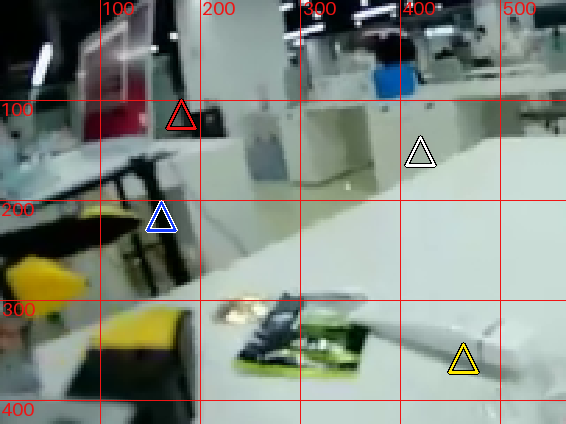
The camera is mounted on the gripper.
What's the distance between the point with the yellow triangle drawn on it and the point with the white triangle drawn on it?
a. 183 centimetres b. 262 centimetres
b
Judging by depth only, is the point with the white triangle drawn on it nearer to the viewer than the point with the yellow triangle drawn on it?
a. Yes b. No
b
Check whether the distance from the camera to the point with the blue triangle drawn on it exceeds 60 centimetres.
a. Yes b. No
a
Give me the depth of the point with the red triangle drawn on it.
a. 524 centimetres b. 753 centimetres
a
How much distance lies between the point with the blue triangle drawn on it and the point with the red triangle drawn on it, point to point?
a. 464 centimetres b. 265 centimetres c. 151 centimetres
a
